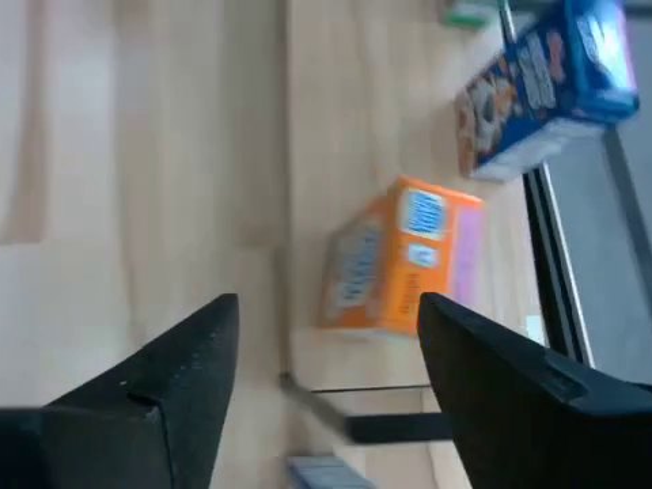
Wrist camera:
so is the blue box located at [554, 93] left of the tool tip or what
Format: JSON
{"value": false}

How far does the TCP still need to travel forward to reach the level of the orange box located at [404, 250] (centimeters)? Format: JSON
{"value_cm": 9.1}

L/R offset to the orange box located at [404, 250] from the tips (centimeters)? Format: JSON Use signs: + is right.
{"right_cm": 3.7}

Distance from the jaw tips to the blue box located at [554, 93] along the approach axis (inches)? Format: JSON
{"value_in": 7.1}

